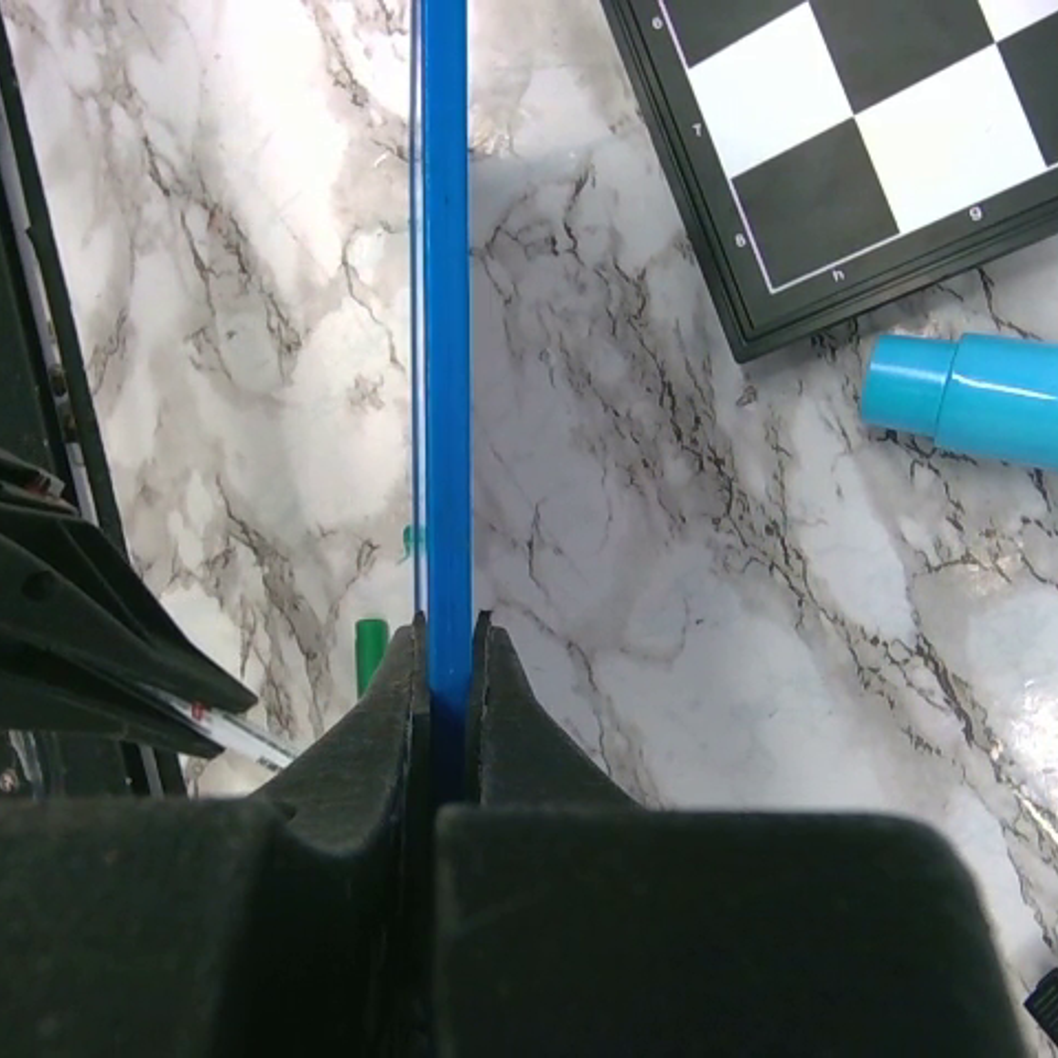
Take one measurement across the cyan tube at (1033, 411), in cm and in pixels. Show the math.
Real size ≈ 3.0 cm
Edges: (1027, 464), (1041, 344)
Size in pixels = √((1041 - 1027)² + (464 - 344)²) = 121 px
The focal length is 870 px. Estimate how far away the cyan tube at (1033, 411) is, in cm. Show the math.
Distance = focal length × real size / size in pixels = 870 × 3.0 / 121 = 21.6 cm
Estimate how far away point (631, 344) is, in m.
0.28
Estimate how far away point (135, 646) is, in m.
0.24
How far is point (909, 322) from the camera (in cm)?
24.9
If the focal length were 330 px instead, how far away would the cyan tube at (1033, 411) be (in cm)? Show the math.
Distance = focal length × real size / size in pixels = 330 × 3.0 / 121 = 8.2 cm
